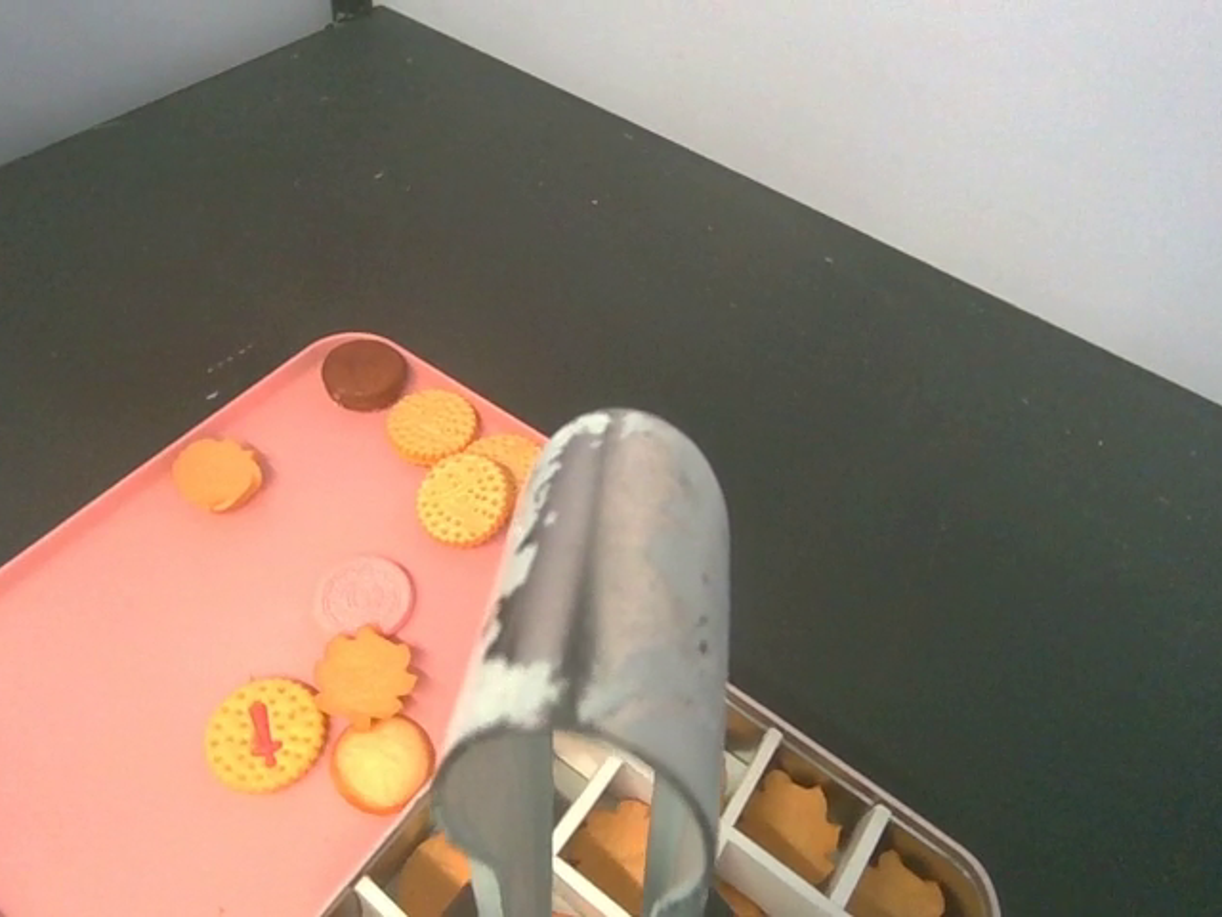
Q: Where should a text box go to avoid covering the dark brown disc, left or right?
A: right
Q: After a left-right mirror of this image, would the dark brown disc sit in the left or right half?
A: right
